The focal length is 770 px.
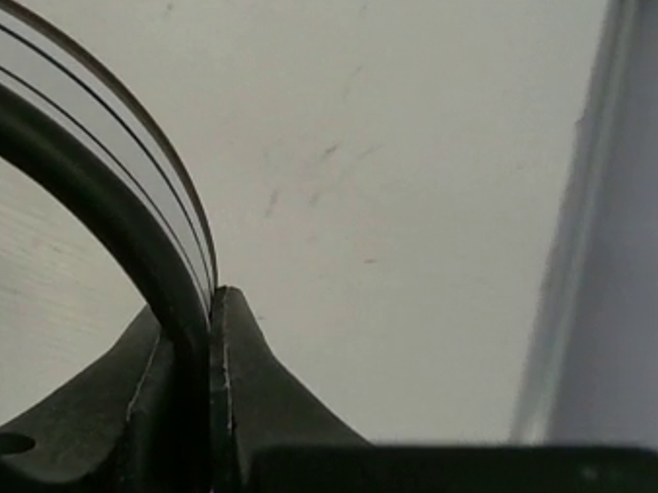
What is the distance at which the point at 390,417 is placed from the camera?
0.405m

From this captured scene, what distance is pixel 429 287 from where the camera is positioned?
0.423 metres

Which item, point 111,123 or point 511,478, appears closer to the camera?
point 511,478

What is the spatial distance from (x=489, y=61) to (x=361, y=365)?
19.4 centimetres

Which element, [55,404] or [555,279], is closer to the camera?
[55,404]

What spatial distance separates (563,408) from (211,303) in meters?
0.421

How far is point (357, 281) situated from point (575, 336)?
0.640 feet

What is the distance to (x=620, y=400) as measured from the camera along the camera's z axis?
482mm

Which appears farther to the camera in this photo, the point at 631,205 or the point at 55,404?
the point at 631,205

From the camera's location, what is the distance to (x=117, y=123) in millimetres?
114

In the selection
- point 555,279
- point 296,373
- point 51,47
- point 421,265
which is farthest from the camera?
point 555,279

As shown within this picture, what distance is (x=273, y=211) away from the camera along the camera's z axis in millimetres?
370

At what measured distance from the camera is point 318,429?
0.270ft

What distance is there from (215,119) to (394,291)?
0.433 ft

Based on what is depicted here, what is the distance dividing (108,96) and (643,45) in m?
0.528

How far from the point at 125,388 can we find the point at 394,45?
0.353 metres

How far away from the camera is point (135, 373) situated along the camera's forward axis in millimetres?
97

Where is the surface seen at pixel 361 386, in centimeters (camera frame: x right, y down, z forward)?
(1.5, 7.1, 39.5)

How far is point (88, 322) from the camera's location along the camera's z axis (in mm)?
317

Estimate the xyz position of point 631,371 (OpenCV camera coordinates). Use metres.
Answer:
(0.180, 0.074, 0.483)

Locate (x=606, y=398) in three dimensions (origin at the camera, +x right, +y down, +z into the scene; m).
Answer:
(0.167, 0.092, 0.489)

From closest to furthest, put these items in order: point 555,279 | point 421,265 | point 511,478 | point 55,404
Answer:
point 511,478
point 55,404
point 421,265
point 555,279

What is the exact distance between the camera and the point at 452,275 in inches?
17.01
